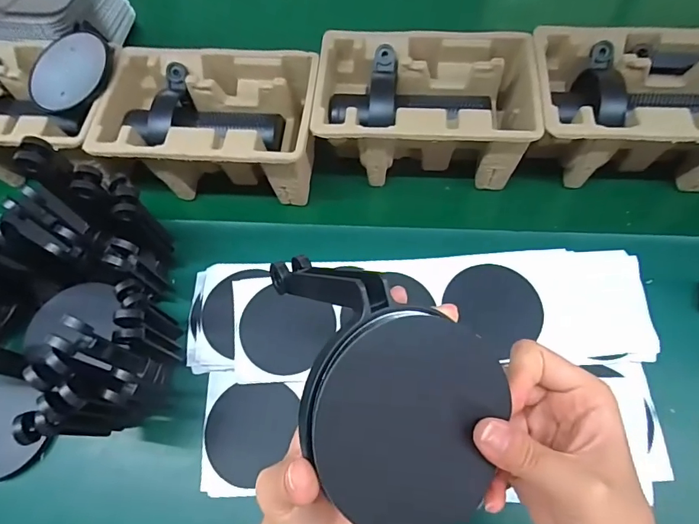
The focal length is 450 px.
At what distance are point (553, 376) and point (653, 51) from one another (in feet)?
1.436

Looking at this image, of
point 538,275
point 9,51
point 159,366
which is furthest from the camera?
point 9,51

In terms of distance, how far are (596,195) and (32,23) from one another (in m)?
0.716

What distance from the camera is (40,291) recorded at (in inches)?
18.38

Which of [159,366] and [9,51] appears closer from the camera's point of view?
[159,366]

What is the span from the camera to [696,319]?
0.446 m

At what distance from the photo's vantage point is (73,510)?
15.76 inches

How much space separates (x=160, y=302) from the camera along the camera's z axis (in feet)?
1.566

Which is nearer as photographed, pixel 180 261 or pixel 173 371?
pixel 173 371

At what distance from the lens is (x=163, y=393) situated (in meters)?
0.435

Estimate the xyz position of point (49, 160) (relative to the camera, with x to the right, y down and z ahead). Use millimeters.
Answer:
(-242, -82, 361)

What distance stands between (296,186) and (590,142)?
12.07 inches

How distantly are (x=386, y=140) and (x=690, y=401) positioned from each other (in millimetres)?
383

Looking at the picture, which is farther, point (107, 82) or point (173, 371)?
point (107, 82)

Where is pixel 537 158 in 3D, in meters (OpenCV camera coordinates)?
(0.224, -0.124, 0.531)

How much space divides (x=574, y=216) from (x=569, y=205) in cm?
1.4

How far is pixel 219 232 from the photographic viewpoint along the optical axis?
20.64 inches

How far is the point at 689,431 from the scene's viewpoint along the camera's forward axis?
41.7 centimetres

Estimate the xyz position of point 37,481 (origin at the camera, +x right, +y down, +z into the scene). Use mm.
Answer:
(-291, 204, 416)

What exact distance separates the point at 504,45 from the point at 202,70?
336 millimetres

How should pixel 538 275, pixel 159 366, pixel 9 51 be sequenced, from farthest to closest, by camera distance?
pixel 9 51 > pixel 538 275 > pixel 159 366

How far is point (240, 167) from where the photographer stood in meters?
0.524

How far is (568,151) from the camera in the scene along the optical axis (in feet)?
1.645
